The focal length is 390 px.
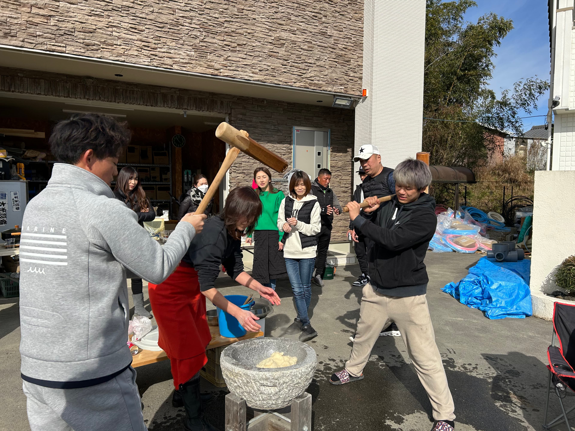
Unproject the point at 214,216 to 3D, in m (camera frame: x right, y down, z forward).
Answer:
(-0.53, 0.01, 2.82)

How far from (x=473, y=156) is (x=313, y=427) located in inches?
762

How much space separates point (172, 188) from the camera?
13438mm

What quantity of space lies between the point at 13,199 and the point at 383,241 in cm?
692

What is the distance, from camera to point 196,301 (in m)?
2.81

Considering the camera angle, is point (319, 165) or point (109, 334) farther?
point (319, 165)

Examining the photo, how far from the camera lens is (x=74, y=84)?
7574 mm

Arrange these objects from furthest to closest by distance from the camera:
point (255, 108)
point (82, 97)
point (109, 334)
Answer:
point (255, 108), point (82, 97), point (109, 334)

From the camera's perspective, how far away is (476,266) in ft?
22.7

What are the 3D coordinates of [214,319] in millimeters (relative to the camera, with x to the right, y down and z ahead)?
(-705, 1006, 3732)

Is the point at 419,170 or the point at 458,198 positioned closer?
the point at 419,170

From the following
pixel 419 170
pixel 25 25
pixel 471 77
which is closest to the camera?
pixel 419 170

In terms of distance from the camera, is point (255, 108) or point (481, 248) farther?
point (481, 248)

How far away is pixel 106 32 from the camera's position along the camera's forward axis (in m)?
6.80

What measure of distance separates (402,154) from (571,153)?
150 inches

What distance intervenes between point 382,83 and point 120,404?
929cm

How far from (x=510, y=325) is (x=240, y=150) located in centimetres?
461

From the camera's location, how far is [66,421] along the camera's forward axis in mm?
1531

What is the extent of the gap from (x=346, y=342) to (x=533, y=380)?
6.25 ft

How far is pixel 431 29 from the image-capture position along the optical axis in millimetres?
19469

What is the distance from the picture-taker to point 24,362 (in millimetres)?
1554

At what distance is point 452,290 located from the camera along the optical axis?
679 cm

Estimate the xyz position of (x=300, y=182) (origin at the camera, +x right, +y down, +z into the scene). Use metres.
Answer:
(0.17, -0.44, 5.09)
